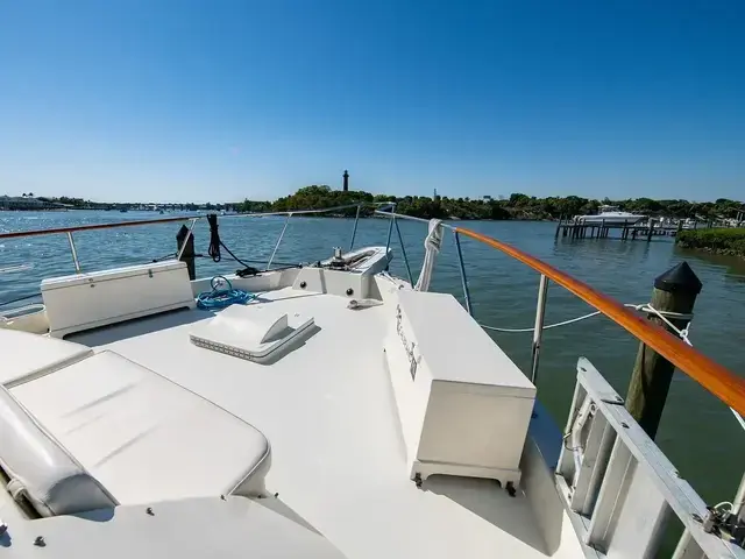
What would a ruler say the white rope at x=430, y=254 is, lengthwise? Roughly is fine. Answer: about 2 ft
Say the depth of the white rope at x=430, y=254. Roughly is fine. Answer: about 13 ft
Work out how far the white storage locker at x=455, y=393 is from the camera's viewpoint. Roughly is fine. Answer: about 7 ft
